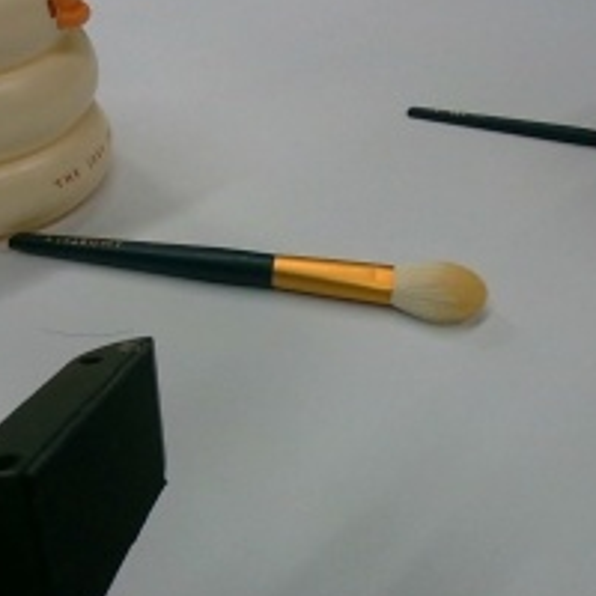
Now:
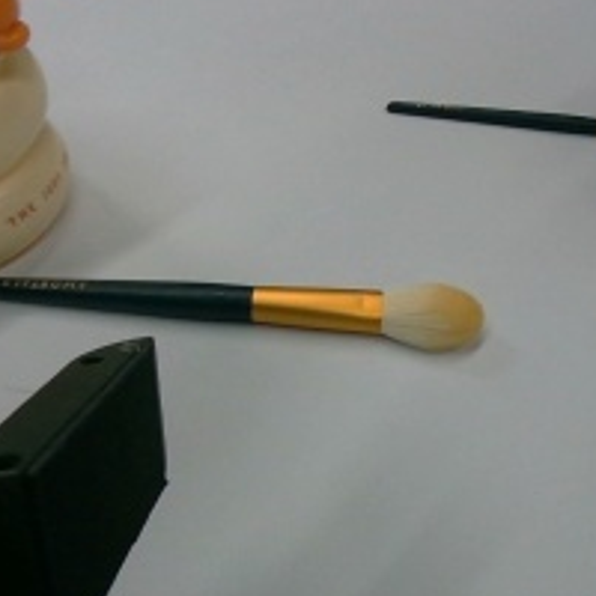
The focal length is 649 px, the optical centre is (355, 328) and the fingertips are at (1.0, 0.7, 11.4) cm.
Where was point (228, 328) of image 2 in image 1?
[248, 292]
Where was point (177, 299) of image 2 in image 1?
[204, 262]
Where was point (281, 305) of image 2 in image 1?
[300, 273]
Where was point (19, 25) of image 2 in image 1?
[82, 5]
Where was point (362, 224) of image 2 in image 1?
[378, 211]
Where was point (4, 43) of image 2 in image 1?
[67, 18]
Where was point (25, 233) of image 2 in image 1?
[69, 197]
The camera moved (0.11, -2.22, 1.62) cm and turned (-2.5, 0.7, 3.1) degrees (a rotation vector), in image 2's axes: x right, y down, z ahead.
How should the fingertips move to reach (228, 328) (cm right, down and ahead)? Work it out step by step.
In image 1: (248, 292)
Lens distortion: small
With the camera's turn undone = (248, 292) rotated by (2.5, -0.7, -3.1) degrees = (237, 270)
Shift in y = 270 - 328 = -58 px
Pixels from centre = 270 - 328 = -58 px
Depth = (focal length · move down - pixels from centre · move ahead) / shift = (649 · (-2.22) - (-58) · 1.62) / (-58) = (-1440.78 - (-93.96)) / (-58) = -1346.82 / (-58) = 23.2 cm
Right of the camera = (x - centre x) · depth / focal length = (228 - 355) · 23.2 / 649 = -4.5 cm
Down from the camera = (y - centre y) · depth / focal length = (328 - 328) · 23.2 / 649 = 0.0 cm
From the fingertips = (right, down, depth) - fingertips = (-4.5, 0.0, 23.2) - (1.0, 0.7, 11.4) = (-5.5, -0.7, 11.8) cm
Between the fingers? no
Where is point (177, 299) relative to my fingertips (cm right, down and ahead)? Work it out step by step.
In image 1: (204, 262)
Lens distortion: small
With the camera's turn undone = (204, 262) rotated by (2.5, -0.7, -3.1) degrees = (191, 242)
Shift in y = 242 - 299 = -57 px
Pixels from centre = 242 - 328 = -86 px
Depth = (focal length · move down - pixels from centre · move ahead) / shift = (649 · (-2.22) - (-86) · 1.62) / (-57) = (-1440.78 - (-139.32)) / (-57) = -1301.46 / (-57) = 22.8 cm
Right of the camera = (x - centre x) · depth / focal length = (177 - 355) · 22.8 / 649 = -6.3 cm
Down from the camera = (y - centre y) · depth / focal length = (299 - 328) · 22.8 / 649 = -1.0 cm
From the fingertips = (right, down, depth) - fingertips = (-6.3, -1.0, 22.8) - (1.0, 0.7, 11.4) = (-7.3, -1.7, 11.4) cm
Between the fingers? no
